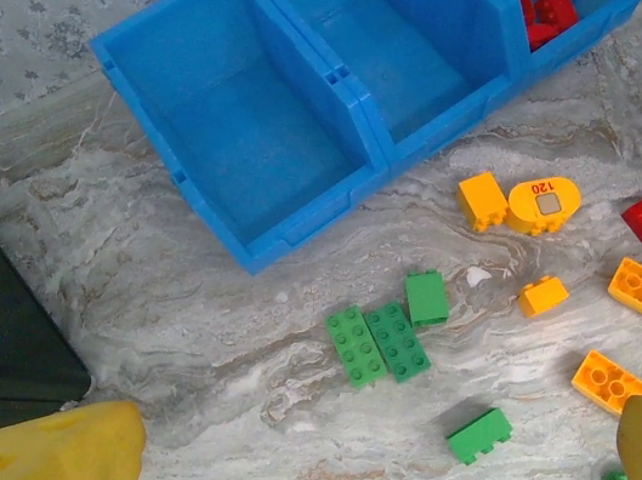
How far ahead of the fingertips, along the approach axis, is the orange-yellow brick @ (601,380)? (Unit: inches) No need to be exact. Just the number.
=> 9
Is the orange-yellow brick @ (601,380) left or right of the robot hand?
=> right
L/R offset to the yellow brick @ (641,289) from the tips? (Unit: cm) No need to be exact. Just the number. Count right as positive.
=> +23
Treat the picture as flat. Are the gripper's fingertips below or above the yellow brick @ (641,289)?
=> below
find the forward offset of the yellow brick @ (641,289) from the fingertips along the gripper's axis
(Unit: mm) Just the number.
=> 282
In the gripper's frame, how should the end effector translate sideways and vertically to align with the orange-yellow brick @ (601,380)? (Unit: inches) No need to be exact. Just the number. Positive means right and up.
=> (+7, -8)
